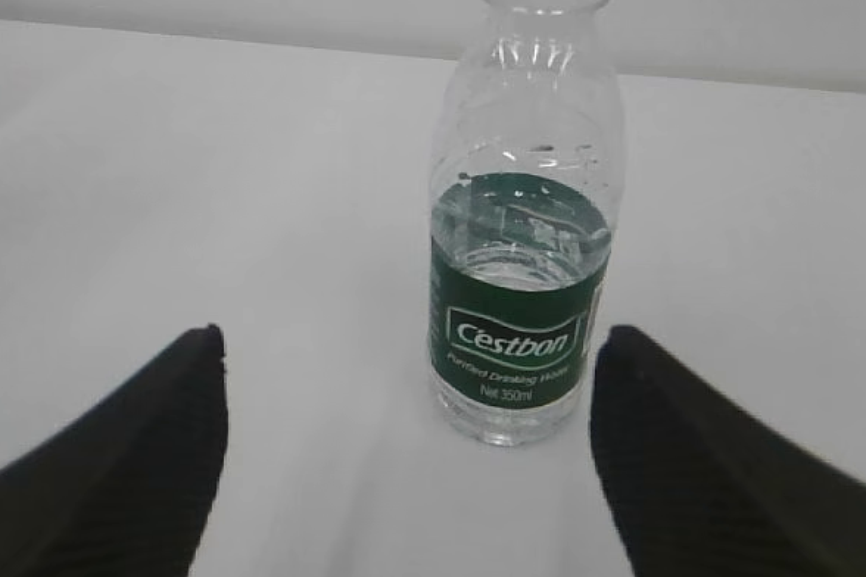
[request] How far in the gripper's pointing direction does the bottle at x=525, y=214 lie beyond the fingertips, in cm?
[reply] 8.0 cm.
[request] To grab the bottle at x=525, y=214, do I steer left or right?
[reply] Right.
